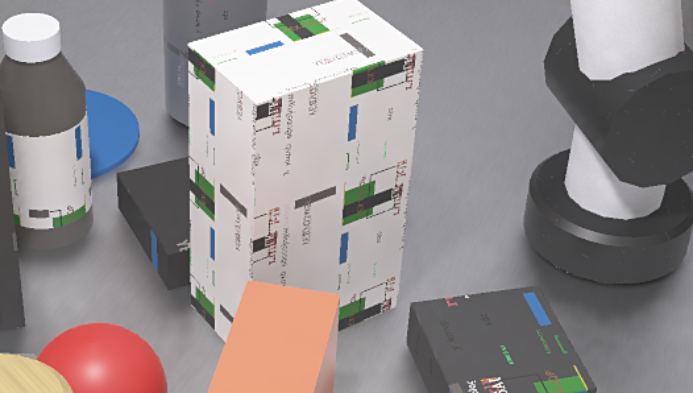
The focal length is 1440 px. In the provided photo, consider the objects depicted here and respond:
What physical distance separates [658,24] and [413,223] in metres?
0.202

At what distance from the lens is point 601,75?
2.546 feet

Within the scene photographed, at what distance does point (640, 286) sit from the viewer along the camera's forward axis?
2.737 feet

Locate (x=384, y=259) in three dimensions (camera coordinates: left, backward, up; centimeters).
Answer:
(-2.0, -77.7, -3.4)

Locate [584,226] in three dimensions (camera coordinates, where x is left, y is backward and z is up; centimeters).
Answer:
(-13.5, -82.0, -1.7)

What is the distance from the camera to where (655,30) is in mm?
751

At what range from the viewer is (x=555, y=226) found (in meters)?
0.827

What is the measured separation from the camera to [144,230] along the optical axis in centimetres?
82.3

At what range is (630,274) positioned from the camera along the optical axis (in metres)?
0.826

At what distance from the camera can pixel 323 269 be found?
2.466 ft

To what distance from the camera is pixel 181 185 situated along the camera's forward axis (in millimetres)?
843
